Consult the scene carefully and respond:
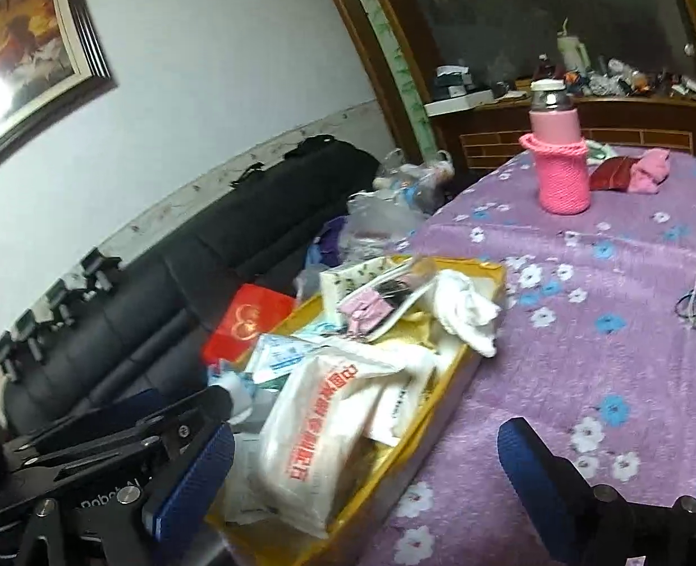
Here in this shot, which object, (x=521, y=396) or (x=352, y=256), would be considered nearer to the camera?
(x=521, y=396)

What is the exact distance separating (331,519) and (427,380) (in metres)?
0.099

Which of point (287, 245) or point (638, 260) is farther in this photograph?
point (287, 245)

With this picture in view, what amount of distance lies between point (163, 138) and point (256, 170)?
0.408m

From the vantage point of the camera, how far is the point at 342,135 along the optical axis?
1616 mm

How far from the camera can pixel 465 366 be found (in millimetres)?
208

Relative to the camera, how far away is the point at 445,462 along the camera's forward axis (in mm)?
181

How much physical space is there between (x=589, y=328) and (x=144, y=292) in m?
1.089

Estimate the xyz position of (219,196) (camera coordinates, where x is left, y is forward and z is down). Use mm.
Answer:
(510, 1286, -352)

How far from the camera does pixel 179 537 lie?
5.9 centimetres

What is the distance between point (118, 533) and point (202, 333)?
3.467 feet

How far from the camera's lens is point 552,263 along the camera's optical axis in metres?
0.300

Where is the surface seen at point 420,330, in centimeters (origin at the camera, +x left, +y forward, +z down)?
(-4.9, 22.8, 3.2)

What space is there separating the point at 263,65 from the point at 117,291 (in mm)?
1111

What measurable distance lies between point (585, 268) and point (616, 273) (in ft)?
0.107

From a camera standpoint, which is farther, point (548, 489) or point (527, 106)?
point (527, 106)

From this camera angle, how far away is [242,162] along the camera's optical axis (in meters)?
1.331

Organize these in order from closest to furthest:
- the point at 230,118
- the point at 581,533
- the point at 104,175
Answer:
the point at 581,533
the point at 104,175
the point at 230,118

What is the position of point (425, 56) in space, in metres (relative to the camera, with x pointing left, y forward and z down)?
(-0.324, 1.266, -1.018)

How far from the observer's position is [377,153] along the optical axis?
1.759 metres

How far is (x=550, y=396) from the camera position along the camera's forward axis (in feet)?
0.619

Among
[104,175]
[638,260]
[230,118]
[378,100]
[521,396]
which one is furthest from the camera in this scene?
[378,100]

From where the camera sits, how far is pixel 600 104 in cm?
79.8
